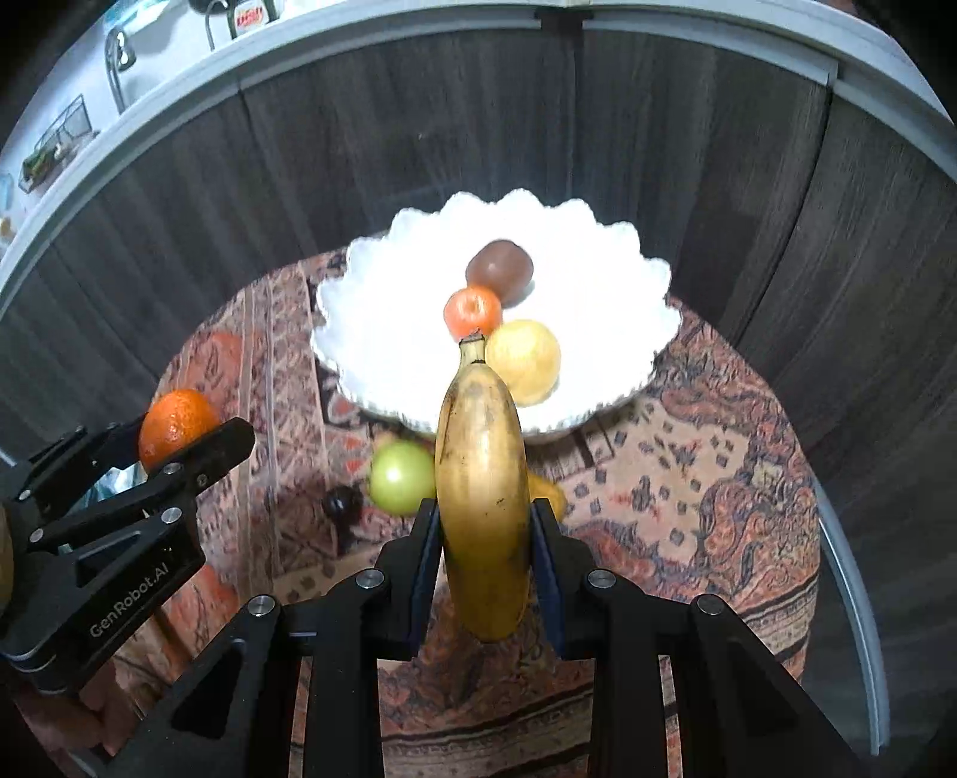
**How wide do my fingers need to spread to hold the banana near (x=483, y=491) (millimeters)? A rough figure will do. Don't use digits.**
Twenty-eight millimetres

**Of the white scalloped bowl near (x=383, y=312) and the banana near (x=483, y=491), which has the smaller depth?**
The banana

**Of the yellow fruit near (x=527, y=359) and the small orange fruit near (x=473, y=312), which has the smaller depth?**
The yellow fruit

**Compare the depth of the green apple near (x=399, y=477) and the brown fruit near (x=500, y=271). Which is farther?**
The brown fruit

